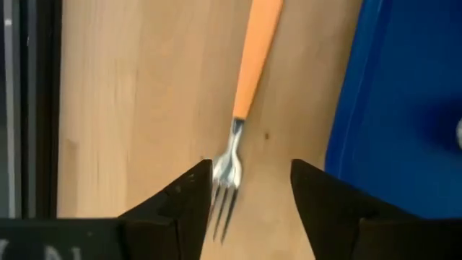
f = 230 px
> In gripper-forward terms, how far away is the fork at pixel [249, 79] from the tips? A rough figure will do. Say it as you would aloud.
Seven centimetres
> Is the pointing axis of your fingers within 2 centimetres of the fork at pixel [249, 79]? Return a boolean.
False
